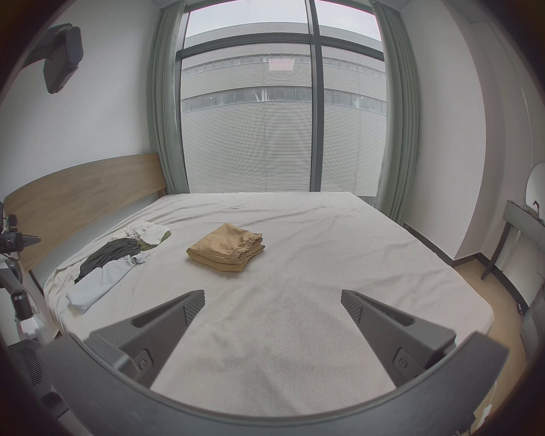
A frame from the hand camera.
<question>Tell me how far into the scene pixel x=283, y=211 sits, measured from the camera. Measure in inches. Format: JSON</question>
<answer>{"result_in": 35.9}</answer>
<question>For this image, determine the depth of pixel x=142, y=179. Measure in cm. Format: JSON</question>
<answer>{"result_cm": 104.6}</answer>
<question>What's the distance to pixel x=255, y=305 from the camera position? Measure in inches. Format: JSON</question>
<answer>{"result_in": 13.4}</answer>
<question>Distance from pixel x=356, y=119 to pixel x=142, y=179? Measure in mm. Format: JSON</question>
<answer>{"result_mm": 2098}</answer>
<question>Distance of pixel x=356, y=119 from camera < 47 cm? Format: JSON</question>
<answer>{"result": false}</answer>
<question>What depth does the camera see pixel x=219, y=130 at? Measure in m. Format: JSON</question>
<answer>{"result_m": 1.286}</answer>
